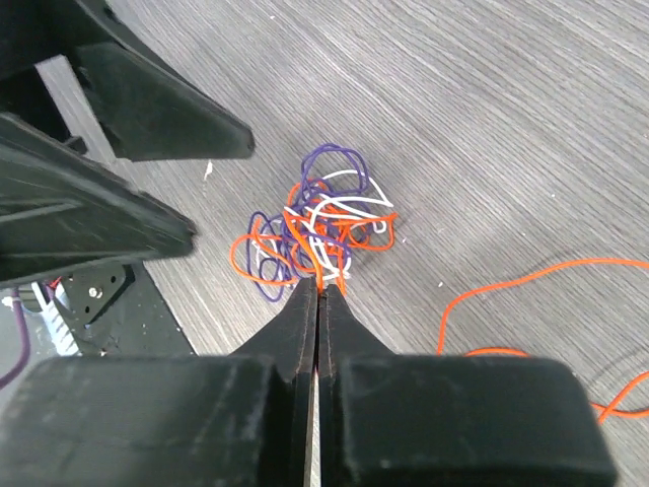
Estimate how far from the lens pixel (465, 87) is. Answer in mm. 239 mm
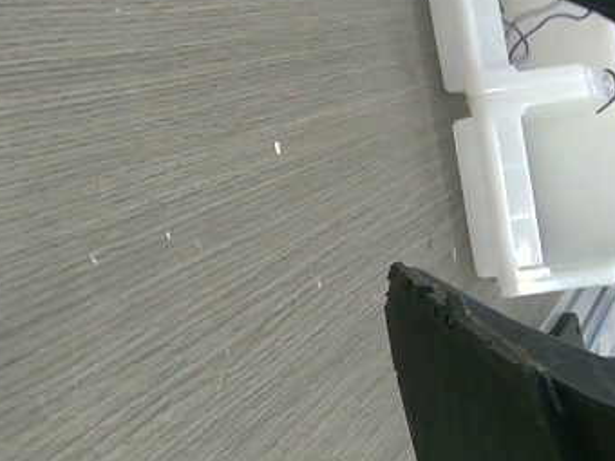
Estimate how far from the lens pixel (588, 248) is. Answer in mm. 559 mm
